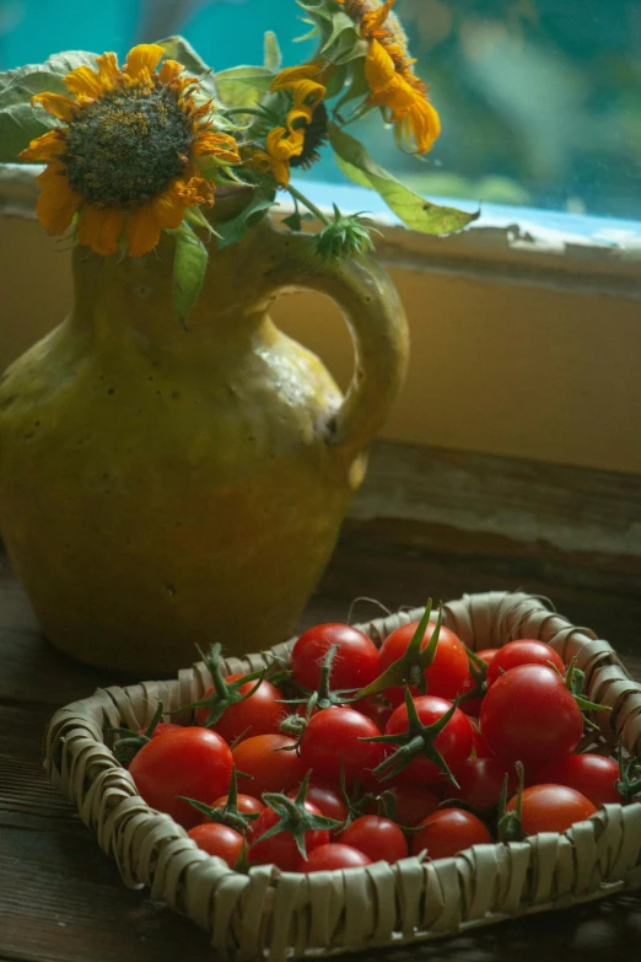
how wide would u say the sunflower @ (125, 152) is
Approximately 0.085 m
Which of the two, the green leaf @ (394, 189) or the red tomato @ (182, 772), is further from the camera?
The green leaf
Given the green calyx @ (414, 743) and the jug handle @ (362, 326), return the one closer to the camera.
The green calyx
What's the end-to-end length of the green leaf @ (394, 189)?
Approximately 0.073 m
